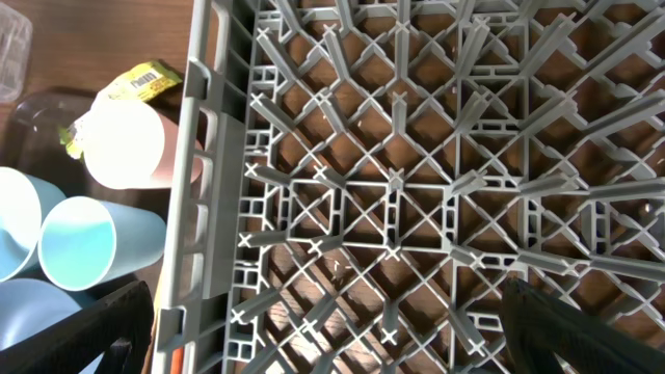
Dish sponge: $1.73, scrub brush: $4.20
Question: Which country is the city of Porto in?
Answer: Portugal

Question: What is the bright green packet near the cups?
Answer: The packet near the cups is yellow, not bright green.

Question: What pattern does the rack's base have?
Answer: A crisscross lattice

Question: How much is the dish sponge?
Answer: $1.73

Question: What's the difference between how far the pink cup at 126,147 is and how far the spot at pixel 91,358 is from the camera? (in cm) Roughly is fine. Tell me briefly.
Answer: 22 cm behind.

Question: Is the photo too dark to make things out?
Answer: No, it is lit well enough to see the rack and cups clearly.

